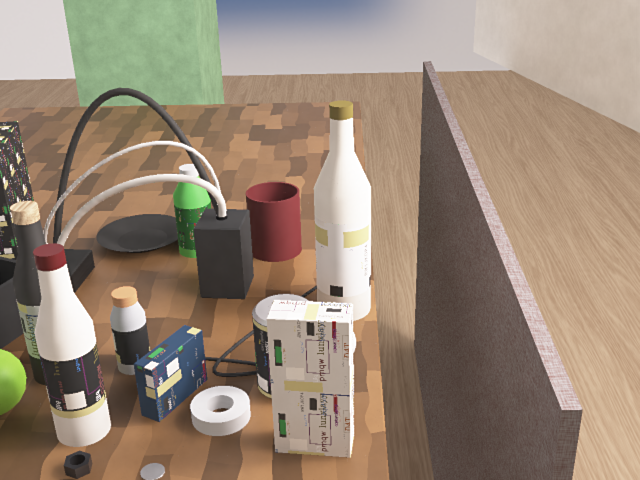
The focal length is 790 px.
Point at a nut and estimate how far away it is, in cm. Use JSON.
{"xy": [78, 464], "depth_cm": 85.0}
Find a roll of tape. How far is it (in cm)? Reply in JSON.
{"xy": [220, 419], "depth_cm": 88.3}
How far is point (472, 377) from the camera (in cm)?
129.4
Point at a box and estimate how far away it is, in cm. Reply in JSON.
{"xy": [312, 377], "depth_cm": 80.8}
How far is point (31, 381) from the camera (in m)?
0.989
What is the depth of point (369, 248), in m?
1.074
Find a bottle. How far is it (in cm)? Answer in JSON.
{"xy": [188, 210], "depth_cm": 124.5}
